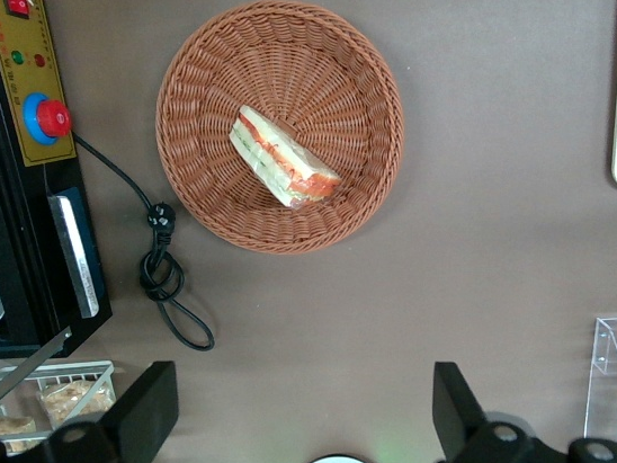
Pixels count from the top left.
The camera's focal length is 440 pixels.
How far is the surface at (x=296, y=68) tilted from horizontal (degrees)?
6 degrees
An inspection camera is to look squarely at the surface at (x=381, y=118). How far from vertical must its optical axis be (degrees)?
64 degrees
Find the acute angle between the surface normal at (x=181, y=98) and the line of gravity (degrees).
62 degrees
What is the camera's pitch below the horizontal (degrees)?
73 degrees
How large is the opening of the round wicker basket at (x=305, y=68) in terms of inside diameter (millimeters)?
272 millimetres
